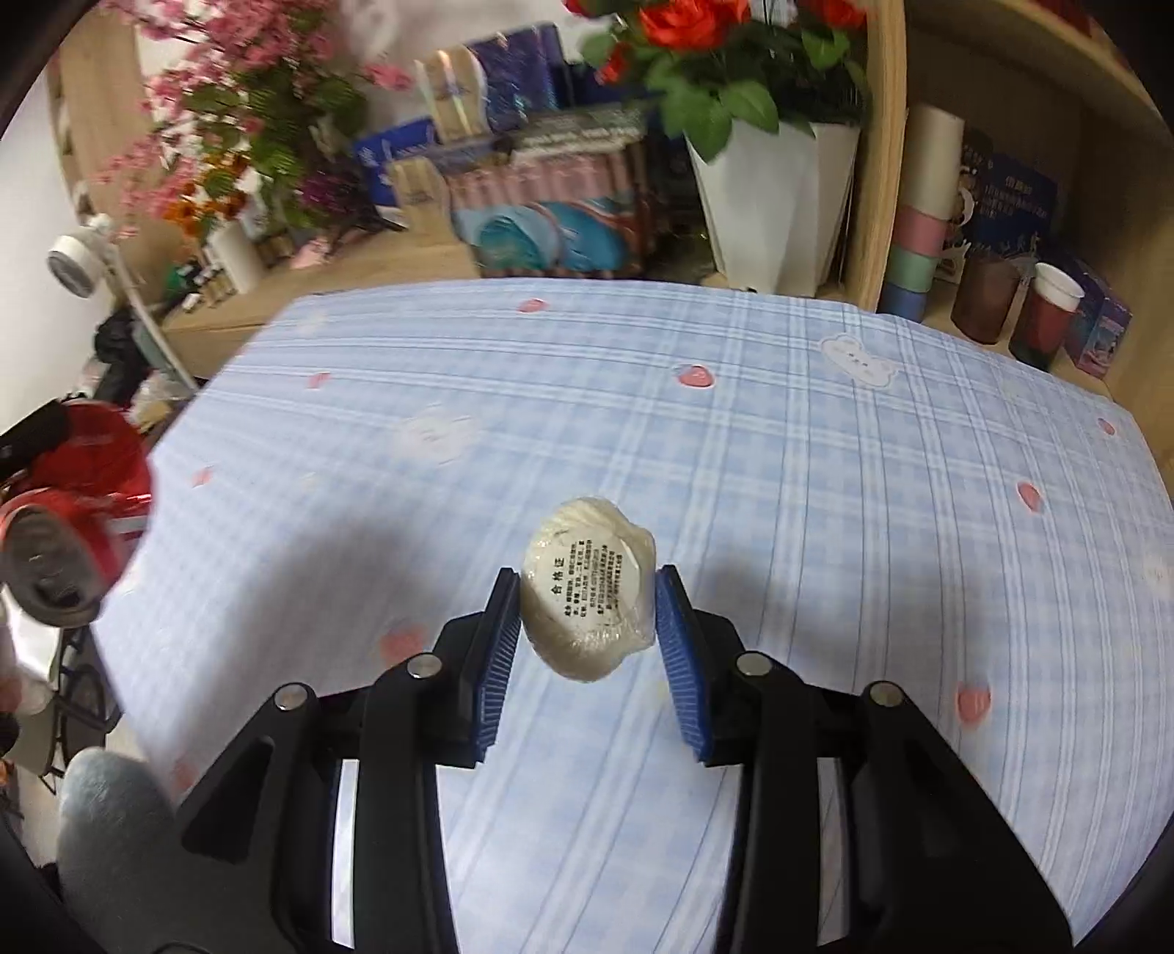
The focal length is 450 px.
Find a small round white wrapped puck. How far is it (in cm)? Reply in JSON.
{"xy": [587, 594], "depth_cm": 11.5}
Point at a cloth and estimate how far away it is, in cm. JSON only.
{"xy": [843, 470], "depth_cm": 24.0}
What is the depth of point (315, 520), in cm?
27.2
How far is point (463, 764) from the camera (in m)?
0.065
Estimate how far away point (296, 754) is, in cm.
5.0
